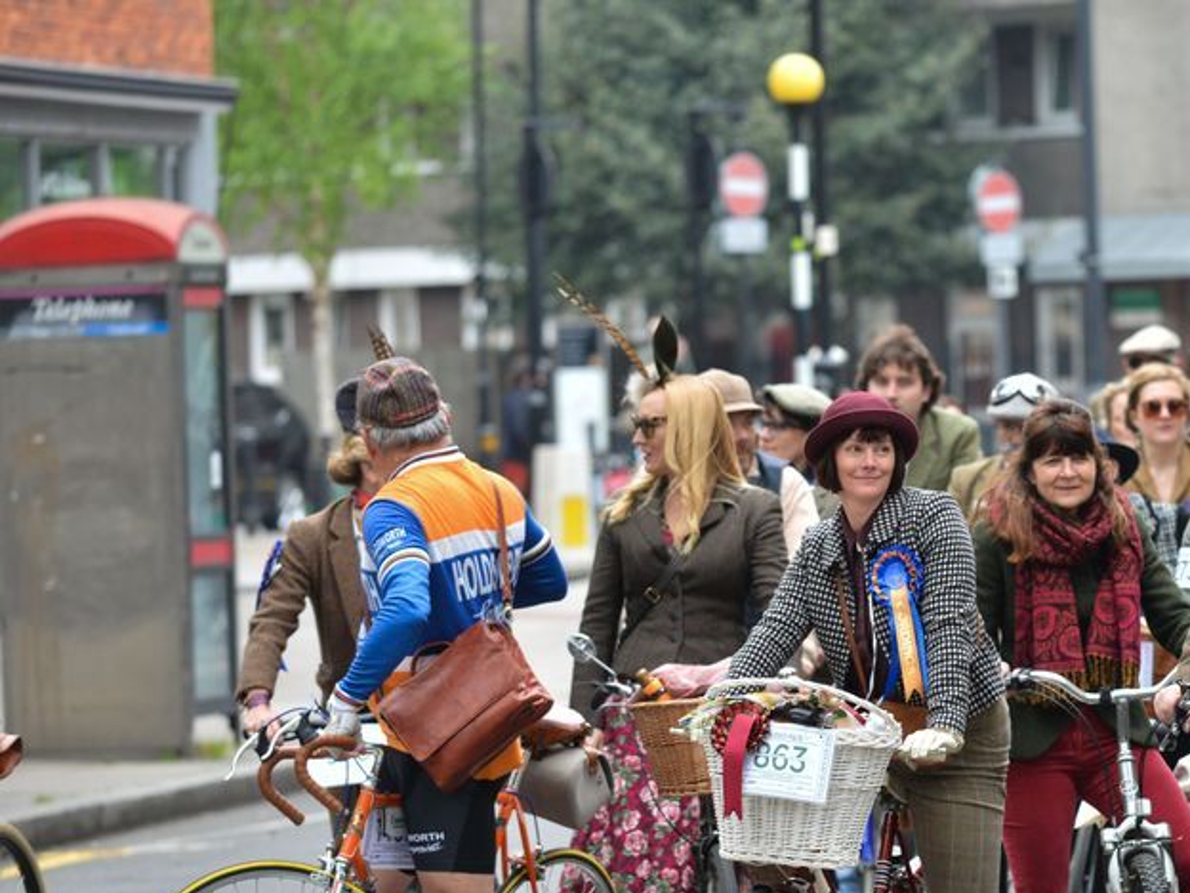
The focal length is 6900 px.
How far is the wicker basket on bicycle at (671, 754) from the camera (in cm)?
1739.1
